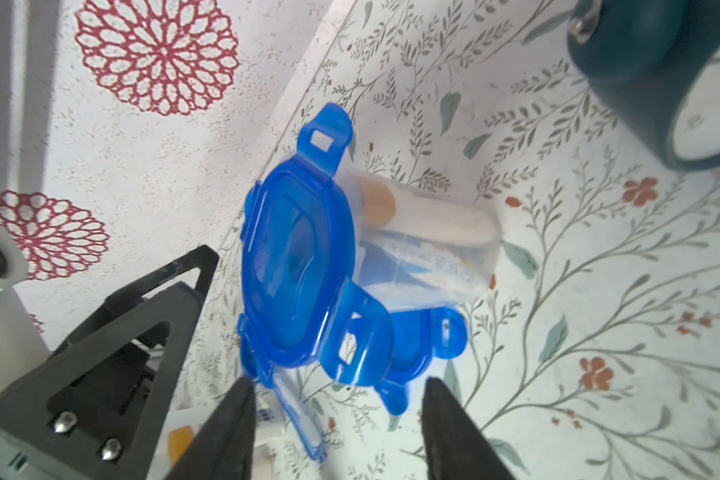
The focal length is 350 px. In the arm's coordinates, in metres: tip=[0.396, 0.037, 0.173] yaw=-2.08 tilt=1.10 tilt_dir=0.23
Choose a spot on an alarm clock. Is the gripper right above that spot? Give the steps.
Alarm clock: at (704, 49)
Spot straight below the gripper: (579, 352)
Offset right in the picture ≈ 0.077 m
Offset up in the picture ≈ 0.094 m
Picture right, in the arm's axes = (cos(yaw), sin(yaw)) = (cos(-2.08), sin(-2.08)) = (-0.487, -0.873)
Picture up, in the arm's axes = (-sin(yaw), cos(yaw)) = (0.873, -0.487)
Move = offset right × picture right + offset up × picture up = 0.077 × (-0.487, -0.873) + 0.094 × (0.873, -0.487) = (0.045, -0.113) m
Target = tip + move = (0.396, 0.037) + (0.045, -0.113) = (0.441, -0.076) m
Length of the move = √(0.045² + (-0.113)²) = 0.122 m
Lined up (within 0.02 m)? 0.122 ≥ 0.02, so no
